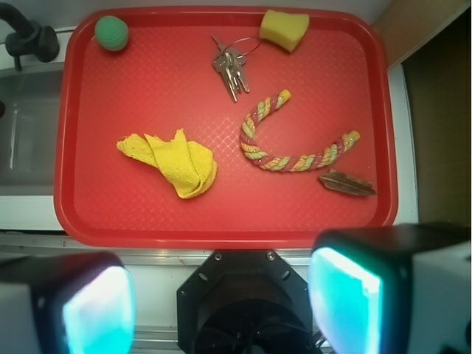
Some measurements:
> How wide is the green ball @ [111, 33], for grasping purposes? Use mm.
42 millimeters
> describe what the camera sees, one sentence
A red tray next to a sink holds a green ball, a set of keys, a yellow sponge, a yellow cloth, a curved multicolored rope and a small brown object, with the gripper at the bottom of the view.
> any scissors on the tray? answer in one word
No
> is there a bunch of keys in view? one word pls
Yes
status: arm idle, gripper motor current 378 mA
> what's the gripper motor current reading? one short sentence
The gripper motor current is 378 mA.
